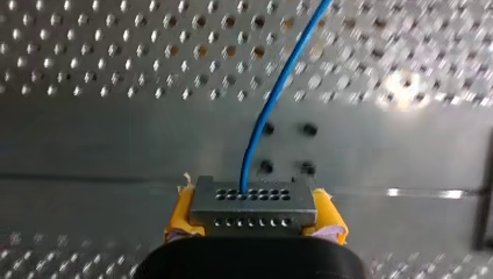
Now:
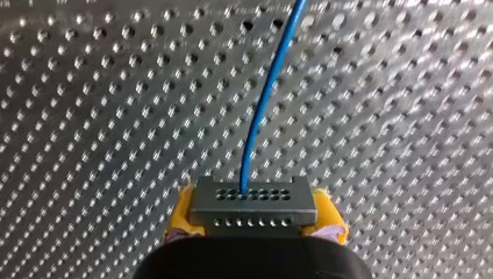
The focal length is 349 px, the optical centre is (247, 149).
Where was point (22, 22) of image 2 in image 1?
out of view
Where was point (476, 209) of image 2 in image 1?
out of view
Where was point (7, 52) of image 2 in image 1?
out of view
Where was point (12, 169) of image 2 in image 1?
out of view
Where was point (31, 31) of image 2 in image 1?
out of view
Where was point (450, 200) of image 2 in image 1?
out of view
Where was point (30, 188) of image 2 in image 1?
out of view
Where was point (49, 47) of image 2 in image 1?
out of view
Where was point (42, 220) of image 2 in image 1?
out of view
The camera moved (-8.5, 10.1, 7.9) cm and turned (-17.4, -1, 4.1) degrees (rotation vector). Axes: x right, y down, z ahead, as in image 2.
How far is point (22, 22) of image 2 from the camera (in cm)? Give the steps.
Match in image 1: out of view, so can't triangulate
Depth by eye ≈ 23.7 cm
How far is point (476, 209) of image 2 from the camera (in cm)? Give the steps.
Match in image 1: out of view, so can't triangulate
Depth by eye ≈ 30.2 cm
